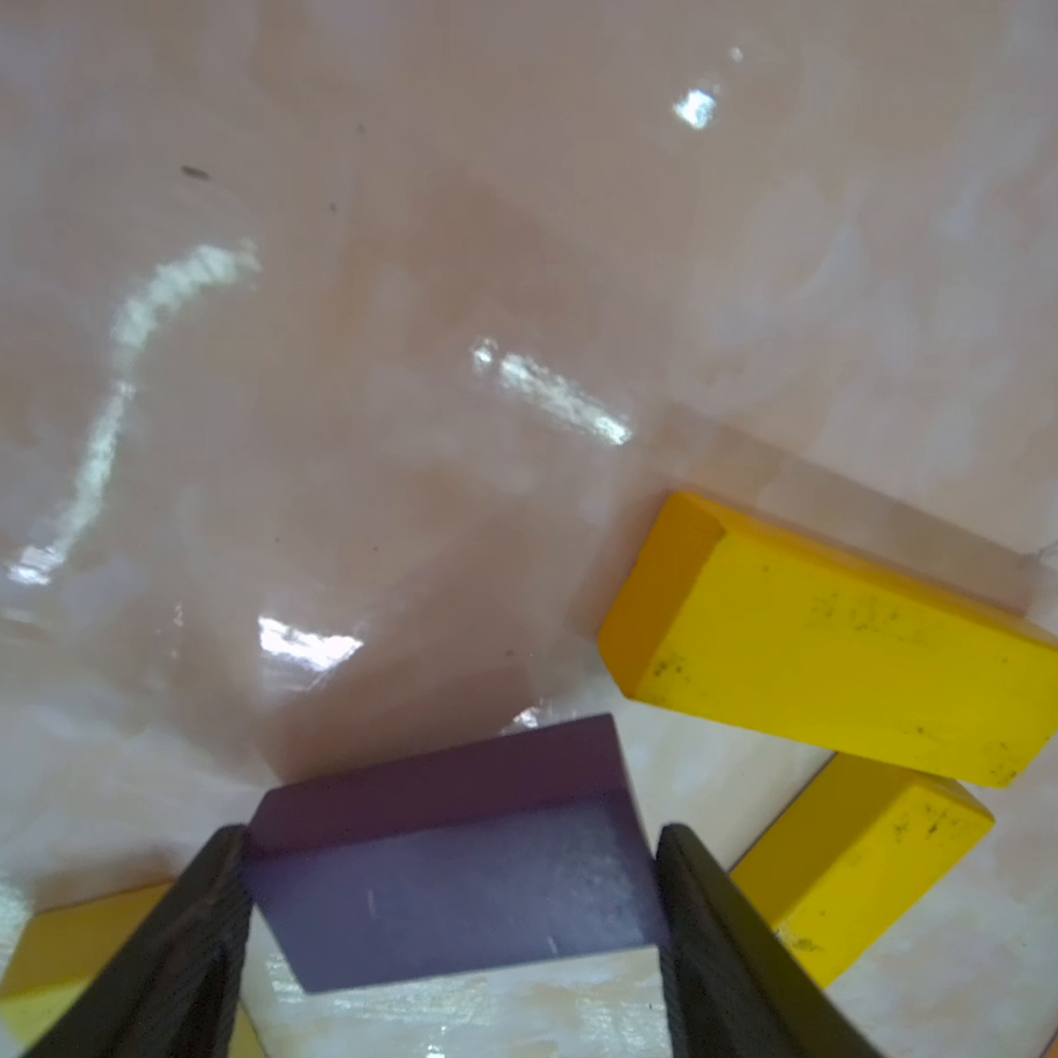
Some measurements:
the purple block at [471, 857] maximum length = 5.8 centimetres
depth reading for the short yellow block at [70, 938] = 10.3 centimetres
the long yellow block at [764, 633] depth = 9.0 centimetres
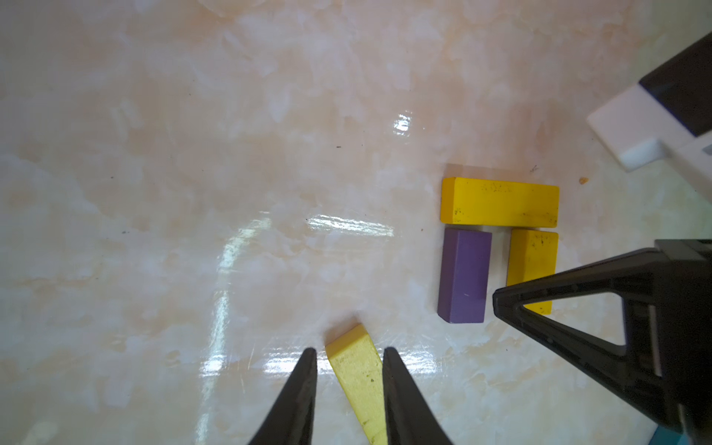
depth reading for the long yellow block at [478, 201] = 16.9 centimetres
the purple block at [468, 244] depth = 16.9 centimetres
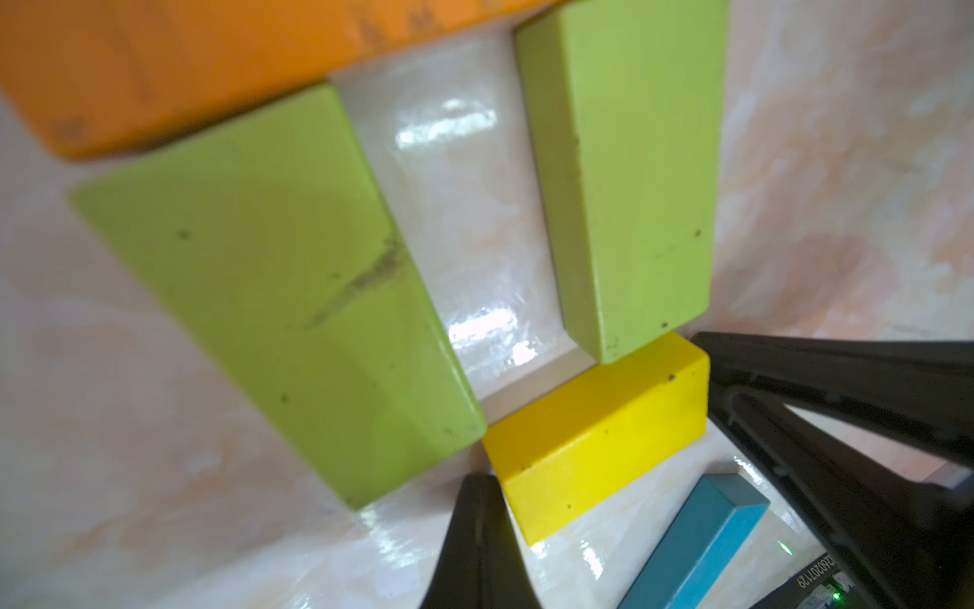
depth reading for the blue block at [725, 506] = 13.3 centimetres
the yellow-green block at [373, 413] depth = 5.6 centimetres
